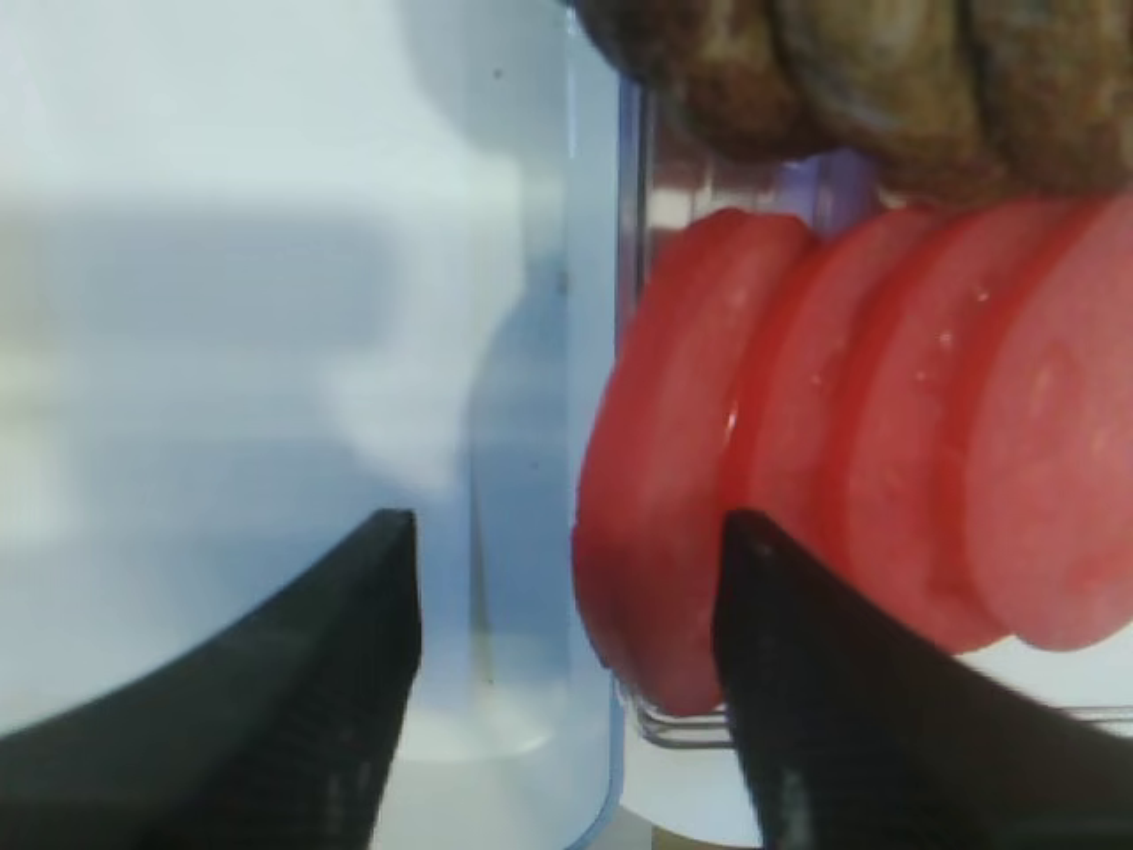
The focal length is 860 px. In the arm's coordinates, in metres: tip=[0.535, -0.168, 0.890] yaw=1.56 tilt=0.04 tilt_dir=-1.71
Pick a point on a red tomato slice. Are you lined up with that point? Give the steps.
Red tomato slice: pixel (647, 526)
Spot straight below the gripper: (568, 575)
Error right in the image: about 0.011 m
Error up in the image: about 0.011 m
Image right, in the arm's axes = (cos(yaw), sin(yaw)) = (cos(1.56), sin(1.56)) = (0.011, 1.000)
Image up, in the arm's axes = (-sin(yaw), cos(yaw)) = (-1.000, 0.011)
Move = error right * image right + error up * image up = 0.011 * (0.011, 1.000) + 0.011 * (-1.000, 0.011) = (-0.011, 0.011) m
Goal = tip + move = (0.535, -0.168) + (-0.011, 0.011) = (0.524, -0.157) m
Length of the move = sqrt((-0.011)^2 + 0.011^2) = 0.016 m
Lined up (within 0.02 m)? 0.016 < 0.02, so yes
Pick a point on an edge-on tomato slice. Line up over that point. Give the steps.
Edge-on tomato slice: pixel (1036, 468)
Spot straight below the gripper: (568, 575)
Error right in the image: about 0.076 m
Error up in the image: about 0.006 m
Image right, in the arm's axes = (cos(yaw), sin(yaw)) = (cos(1.56), sin(1.56)) = (0.011, 1.000)
Image up, in the arm's axes = (-sin(yaw), cos(yaw)) = (-1.000, 0.011)
Move = error right * image right + error up * image up = 0.076 * (0.011, 1.000) + 0.006 * (-1.000, 0.011) = (-0.005, 0.076) m
Goal = tip + move = (0.535, -0.168) + (-0.005, 0.076) = (0.530, -0.092) m
Length of the move = sqrt((-0.005)^2 + 0.076^2) = 0.076 m
Lined up already (within 0.02 m)? 0.076 >= 0.02, so no
